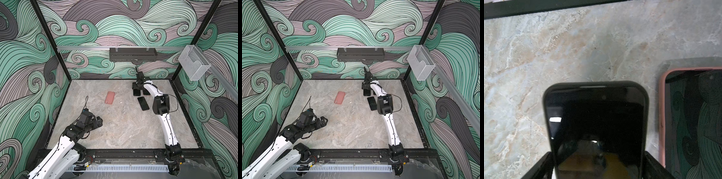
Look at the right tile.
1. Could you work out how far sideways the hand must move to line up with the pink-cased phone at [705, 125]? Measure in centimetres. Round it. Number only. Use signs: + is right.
10
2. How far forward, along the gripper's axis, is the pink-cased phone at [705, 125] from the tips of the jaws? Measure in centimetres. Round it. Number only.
2
